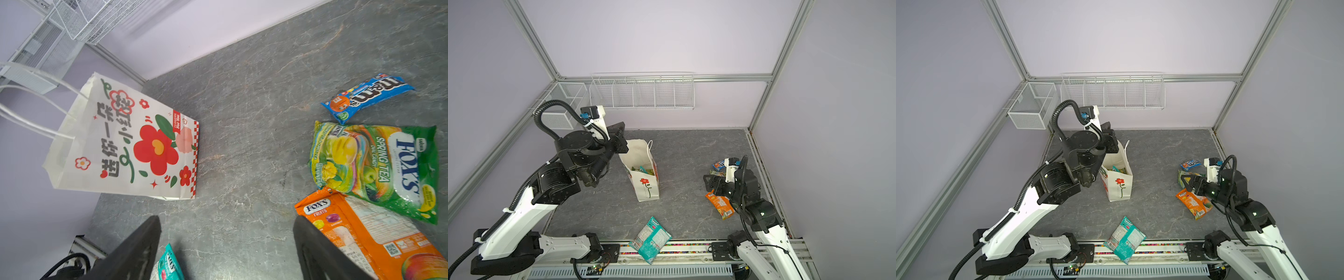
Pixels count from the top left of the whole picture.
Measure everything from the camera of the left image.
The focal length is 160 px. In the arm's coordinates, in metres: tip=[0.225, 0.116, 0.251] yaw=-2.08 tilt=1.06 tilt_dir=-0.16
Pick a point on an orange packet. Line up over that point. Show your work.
Orange packet: at (363, 237)
Spot straight below the gripper: (294, 224)
Error right in the image ~ 0.089 m
Error up in the image ~ -0.016 m
Image right, in the arm's axes = (cos(yaw), sin(yaw)) = (cos(-2.08), sin(-2.08)) = (-0.487, -0.873)
Image up, in the arm's axes = (-sin(yaw), cos(yaw)) = (0.873, -0.487)
Move = error right * image right + error up * image up = 0.089 * (-0.487, -0.873) + (-0.016) * (0.873, -0.487) = (-0.057, -0.070) m
New position = tip + move = (0.225, 0.116) + (-0.057, -0.070) = (0.168, 0.046) m
Distance to move = sqrt((-0.057)**2 + (-0.070)**2) = 0.090 m
Lined up before moving (within 0.02 m)? 0.090 >= 0.02, so no
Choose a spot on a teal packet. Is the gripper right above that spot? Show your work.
Teal packet: at (166, 264)
Spot straight below the gripper: (294, 224)
Error right in the image ~ -0.276 m
Error up in the image ~ -0.073 m
Image right, in the arm's axes = (cos(yaw), sin(yaw)) = (cos(-2.08), sin(-2.08)) = (-0.487, -0.873)
Image up, in the arm's axes = (-sin(yaw), cos(yaw)) = (0.873, -0.487)
Move = error right * image right + error up * image up = -0.276 * (-0.487, -0.873) + (-0.073) * (0.873, -0.487) = (0.071, 0.276) m
New position = tip + move = (0.225, 0.116) + (0.071, 0.276) = (0.296, 0.392) m
Distance to move = sqrt(0.071**2 + 0.276**2) = 0.285 m
Lined up (within 0.02 m)? 0.285 >= 0.02, so no
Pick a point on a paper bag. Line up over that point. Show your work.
Paper bag: at (126, 145)
Spot straight below the gripper: (294, 224)
Error right in the image ~ -0.230 m
Error up in the image ~ 0.119 m
Image right, in the arm's axes = (cos(yaw), sin(yaw)) = (cos(-2.08), sin(-2.08)) = (-0.487, -0.873)
Image up, in the arm's axes = (-sin(yaw), cos(yaw)) = (0.873, -0.487)
Move = error right * image right + error up * image up = -0.230 * (-0.487, -0.873) + 0.119 * (0.873, -0.487) = (0.216, 0.143) m
New position = tip + move = (0.225, 0.116) + (0.216, 0.143) = (0.441, 0.259) m
Distance to move = sqrt(0.216**2 + 0.143**2) = 0.259 m
Lined up before moving (within 0.02 m)? 0.259 >= 0.02, so no
